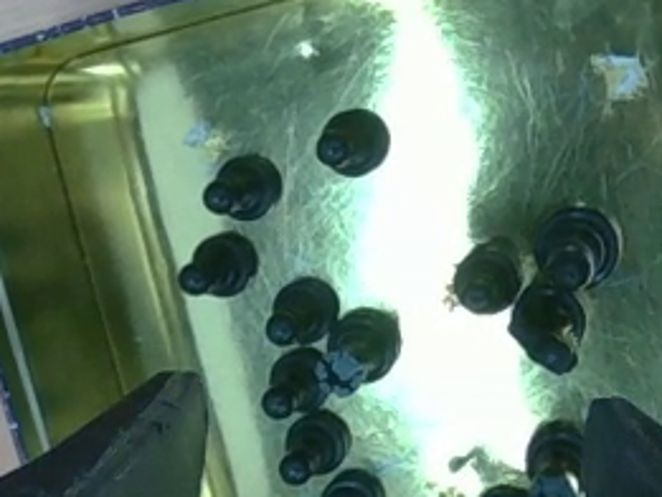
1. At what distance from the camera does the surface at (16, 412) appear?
0.246 m from the camera.
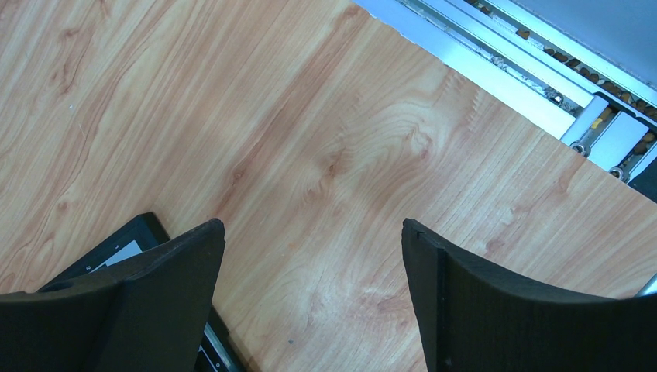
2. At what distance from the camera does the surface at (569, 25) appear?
0.250 m from the camera.
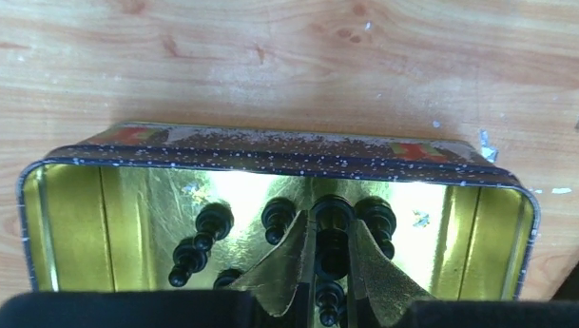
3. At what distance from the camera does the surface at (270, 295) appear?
0.077 m from the camera.
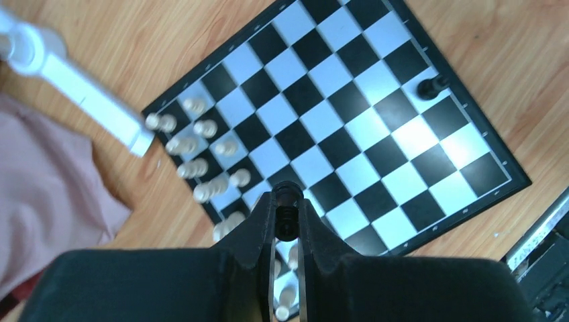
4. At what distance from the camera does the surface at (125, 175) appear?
0.348 m from the camera.
